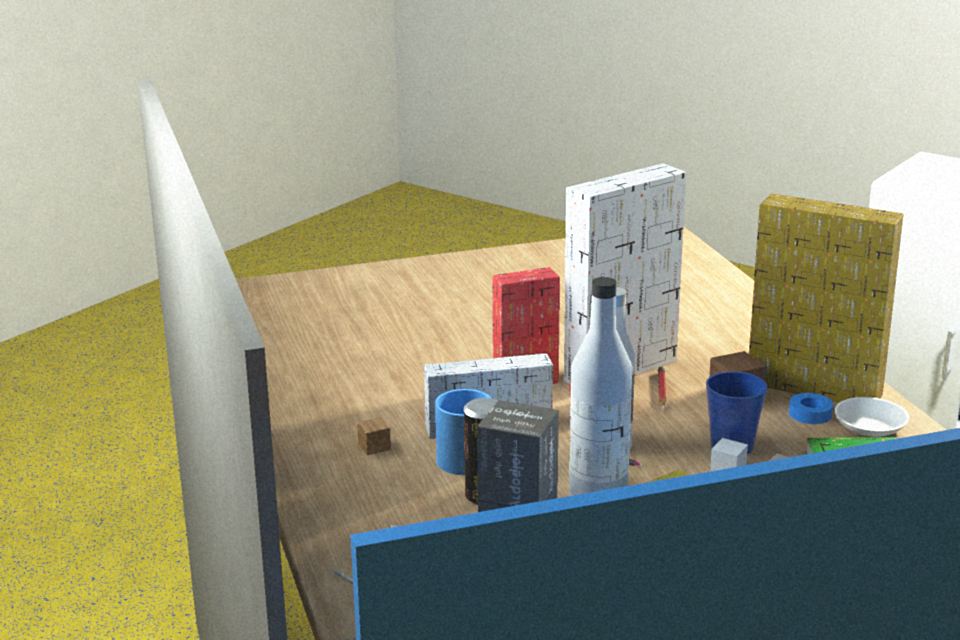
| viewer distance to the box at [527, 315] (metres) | 2.1 |
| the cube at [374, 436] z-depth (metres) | 2.0 |
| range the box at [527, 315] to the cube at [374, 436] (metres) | 0.3 |
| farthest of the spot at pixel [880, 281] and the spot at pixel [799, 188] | spot at pixel [799, 188] |
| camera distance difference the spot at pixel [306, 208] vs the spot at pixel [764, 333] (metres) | 2.8 |
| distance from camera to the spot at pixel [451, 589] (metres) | 1.3 |
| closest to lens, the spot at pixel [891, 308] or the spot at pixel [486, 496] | spot at pixel [486, 496] |
